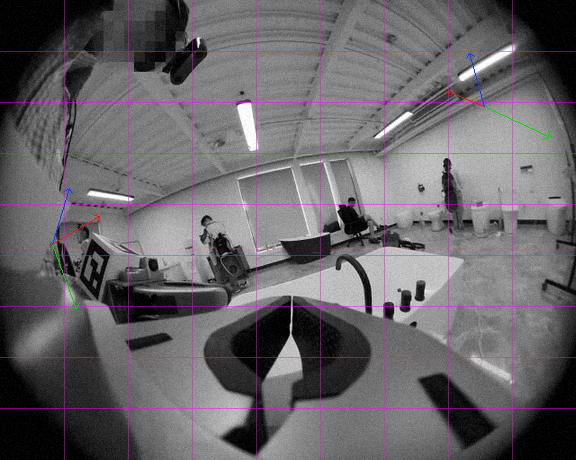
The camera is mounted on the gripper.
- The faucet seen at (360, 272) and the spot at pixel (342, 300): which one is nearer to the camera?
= faucet seen at (360, 272)
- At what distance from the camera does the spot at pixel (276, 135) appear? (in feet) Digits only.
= 8.5
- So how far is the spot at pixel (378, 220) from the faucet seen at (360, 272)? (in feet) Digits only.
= 15.1
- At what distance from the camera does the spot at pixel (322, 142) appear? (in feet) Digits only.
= 11.1
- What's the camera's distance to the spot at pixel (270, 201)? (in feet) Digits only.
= 12.1
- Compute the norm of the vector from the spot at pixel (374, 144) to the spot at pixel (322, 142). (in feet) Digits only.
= 6.7
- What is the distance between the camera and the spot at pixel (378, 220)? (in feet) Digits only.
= 13.4
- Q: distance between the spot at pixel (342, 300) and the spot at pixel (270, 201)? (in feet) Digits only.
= 10.4
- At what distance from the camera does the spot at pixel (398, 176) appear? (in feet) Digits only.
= 12.0
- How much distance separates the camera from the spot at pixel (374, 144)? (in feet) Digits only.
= 12.2
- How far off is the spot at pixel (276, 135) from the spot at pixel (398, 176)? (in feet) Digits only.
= 13.2
